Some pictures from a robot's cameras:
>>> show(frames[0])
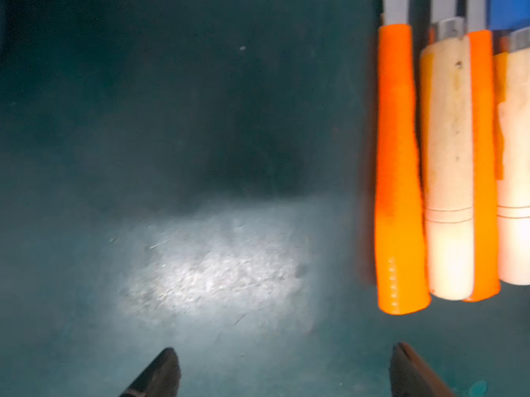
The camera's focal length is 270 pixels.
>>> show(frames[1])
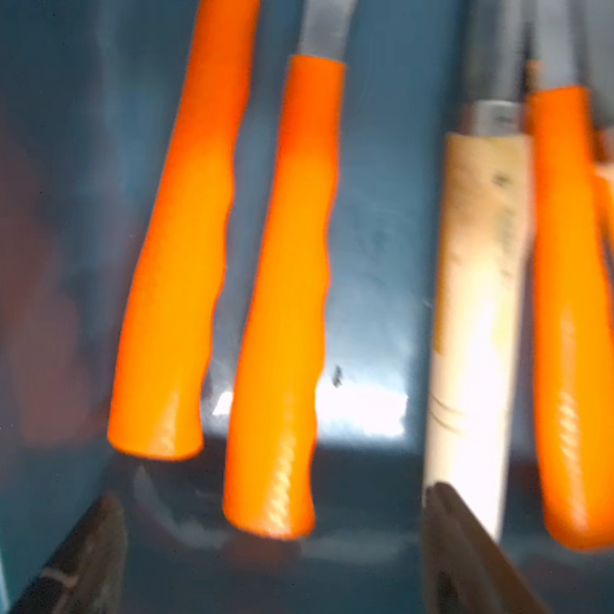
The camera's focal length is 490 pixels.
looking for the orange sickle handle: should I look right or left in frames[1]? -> left
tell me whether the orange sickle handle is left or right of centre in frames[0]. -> right
